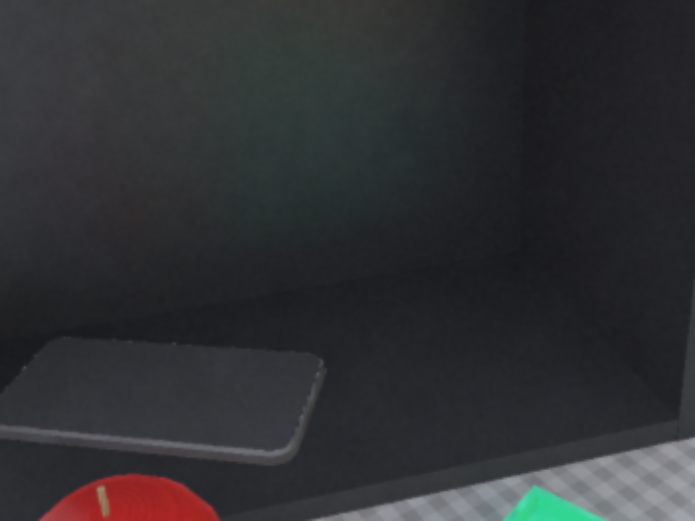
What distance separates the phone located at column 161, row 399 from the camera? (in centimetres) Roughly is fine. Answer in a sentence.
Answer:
The photo places the phone located at column 161, row 399 at a depth of 41 centimetres.
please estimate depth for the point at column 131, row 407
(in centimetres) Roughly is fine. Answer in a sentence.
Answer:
The camera sees the point at column 131, row 407 at a depth of 41 centimetres.
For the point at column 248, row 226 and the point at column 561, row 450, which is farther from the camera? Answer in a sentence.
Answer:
Measured from the camera, the farther of the point at column 248, row 226 and the point at column 561, row 450 is the point at column 248, row 226.
